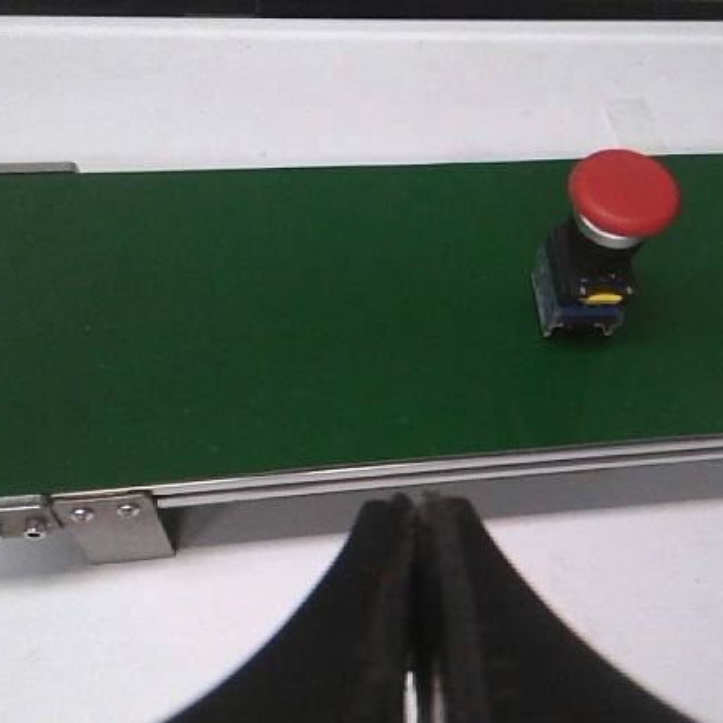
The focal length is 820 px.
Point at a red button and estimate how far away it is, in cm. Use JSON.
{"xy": [623, 192], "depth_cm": 28.1}
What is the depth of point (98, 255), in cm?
33.8
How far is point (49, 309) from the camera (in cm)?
32.3
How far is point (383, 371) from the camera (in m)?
0.323
